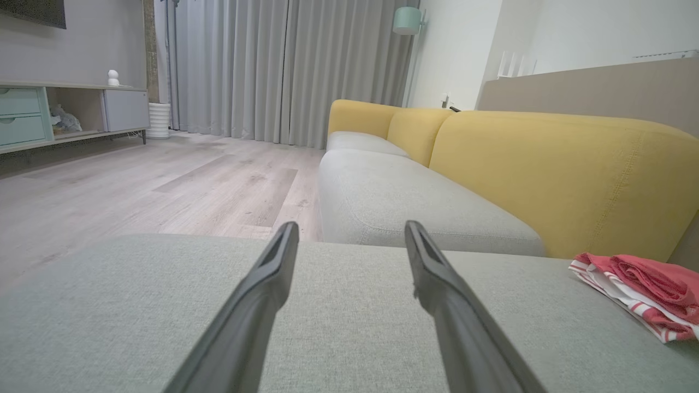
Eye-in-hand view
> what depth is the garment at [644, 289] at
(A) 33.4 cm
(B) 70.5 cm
(A) 33.4 cm
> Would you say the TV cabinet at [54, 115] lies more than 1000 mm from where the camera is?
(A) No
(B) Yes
(B) Yes
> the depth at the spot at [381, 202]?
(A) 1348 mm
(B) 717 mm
(B) 717 mm
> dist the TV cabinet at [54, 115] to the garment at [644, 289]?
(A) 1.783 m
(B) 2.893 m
(B) 2.893 m
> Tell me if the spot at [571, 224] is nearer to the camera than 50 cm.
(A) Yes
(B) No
(B) No
